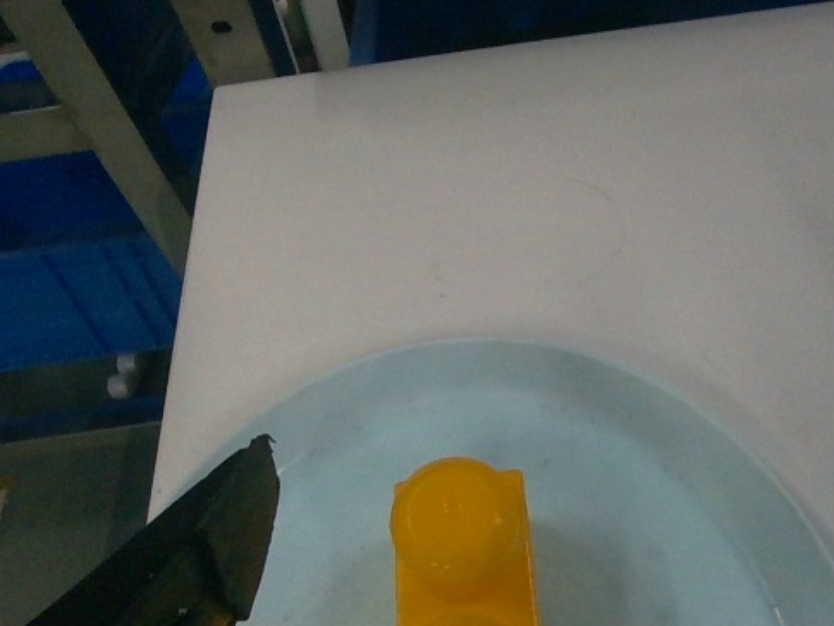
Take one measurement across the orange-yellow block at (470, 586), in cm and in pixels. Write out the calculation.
Physical span ≈ 2.9 cm
Opposite edges: (396, 586), (535, 586)
Span in pixels = 535 - 396 = 139 px
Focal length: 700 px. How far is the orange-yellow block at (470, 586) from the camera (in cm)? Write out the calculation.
Depth = focal length * physical span / span in pixels = 700 * 2.9 / 139 = 14.6 cm
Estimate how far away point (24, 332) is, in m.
0.814
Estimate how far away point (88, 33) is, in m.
0.428
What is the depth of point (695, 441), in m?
0.195
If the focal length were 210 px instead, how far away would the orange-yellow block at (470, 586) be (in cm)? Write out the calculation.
Depth = focal length * physical span / span in pixels = 210 * 2.9 / 139 = 4.4 cm
